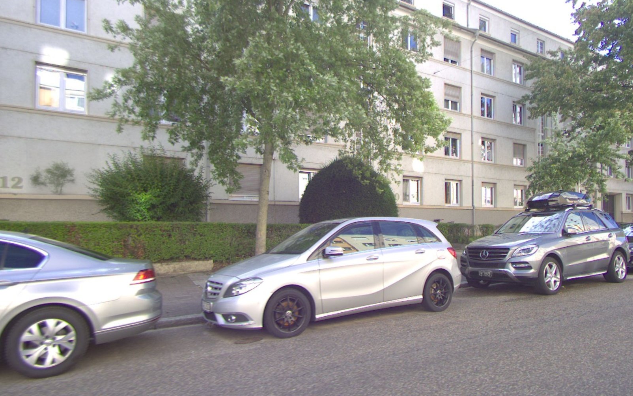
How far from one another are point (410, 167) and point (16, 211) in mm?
18890

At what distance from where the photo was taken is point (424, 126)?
11.0 meters

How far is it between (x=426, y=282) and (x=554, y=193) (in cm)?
1470

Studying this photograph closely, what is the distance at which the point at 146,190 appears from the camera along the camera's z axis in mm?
11760

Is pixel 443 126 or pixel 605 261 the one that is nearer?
pixel 605 261

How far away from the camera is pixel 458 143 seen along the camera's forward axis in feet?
84.5

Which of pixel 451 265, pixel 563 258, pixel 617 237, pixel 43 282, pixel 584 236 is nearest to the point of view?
pixel 43 282

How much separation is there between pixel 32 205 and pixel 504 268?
1582 centimetres

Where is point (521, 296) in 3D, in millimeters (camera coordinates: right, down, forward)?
(4004, 1850, 7323)

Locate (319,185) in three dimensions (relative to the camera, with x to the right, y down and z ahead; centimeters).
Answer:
(14, -45, 1474)

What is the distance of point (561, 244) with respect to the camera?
26.1 ft

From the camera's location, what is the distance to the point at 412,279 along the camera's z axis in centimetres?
596

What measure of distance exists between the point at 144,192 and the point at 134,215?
83cm

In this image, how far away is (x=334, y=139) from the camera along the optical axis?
28.5 feet

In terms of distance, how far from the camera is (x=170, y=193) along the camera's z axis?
39.1 feet

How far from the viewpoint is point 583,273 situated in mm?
8165

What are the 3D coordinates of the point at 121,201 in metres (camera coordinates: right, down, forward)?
(-5.65, 0.10, 11.64)

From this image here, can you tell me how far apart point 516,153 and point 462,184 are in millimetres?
6809

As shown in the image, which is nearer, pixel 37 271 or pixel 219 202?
pixel 37 271

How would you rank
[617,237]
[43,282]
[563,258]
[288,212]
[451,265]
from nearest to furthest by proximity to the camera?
[43,282], [451,265], [563,258], [617,237], [288,212]

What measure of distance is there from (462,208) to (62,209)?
71.8 ft

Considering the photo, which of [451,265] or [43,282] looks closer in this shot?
[43,282]

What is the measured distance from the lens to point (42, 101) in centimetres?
1553
